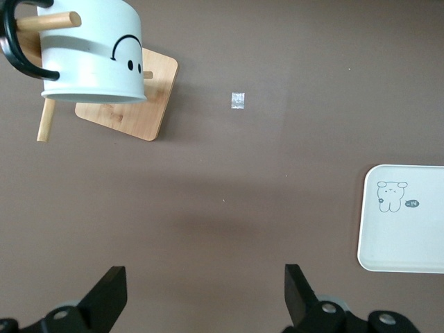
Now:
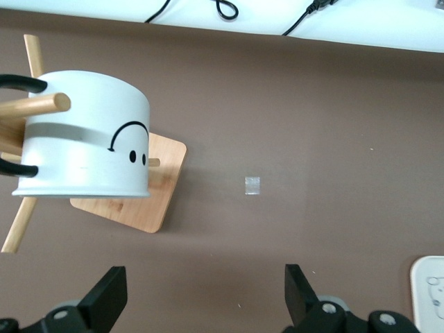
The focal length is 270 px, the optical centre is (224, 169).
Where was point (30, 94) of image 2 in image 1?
[38, 8]
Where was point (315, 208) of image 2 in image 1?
[292, 122]
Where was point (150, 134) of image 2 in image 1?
[144, 49]
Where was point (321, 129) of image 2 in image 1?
[305, 48]
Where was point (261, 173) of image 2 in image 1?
[246, 89]
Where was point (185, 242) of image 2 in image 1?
[178, 149]
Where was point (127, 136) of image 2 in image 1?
[125, 47]
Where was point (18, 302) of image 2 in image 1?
[44, 194]
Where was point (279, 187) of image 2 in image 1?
[261, 103]
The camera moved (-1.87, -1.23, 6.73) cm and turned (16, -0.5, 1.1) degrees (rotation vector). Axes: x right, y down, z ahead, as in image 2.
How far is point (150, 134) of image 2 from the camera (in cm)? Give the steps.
In image 1: (144, 49)
Lens distortion: small
Corrected for the turn = (144, 49) rotated by (-16, 0.5, -1.1) degrees = (151, 133)
Disparity in x = 151 - 150 = 1 px, too small to triangulate
Estimated depth ≈ 46.2 cm
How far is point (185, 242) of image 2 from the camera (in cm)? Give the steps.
In image 1: (178, 149)
Lens distortion: small
Corrected for the turn = (178, 149) rotated by (-16, 0.5, -1.1) degrees = (180, 226)
Disparity in y = 226 - 242 = -16 px
Pixels from centre = 226 - 169 = 57 px
Depth = (focal length · move down - pixels from centre · move ahead) / disparity = (270 · (-1.23) - 57 · 6.73) / (-16) = (-332.1 - 383.61) / (-16) = -715.71 / (-16) = 44.7 cm
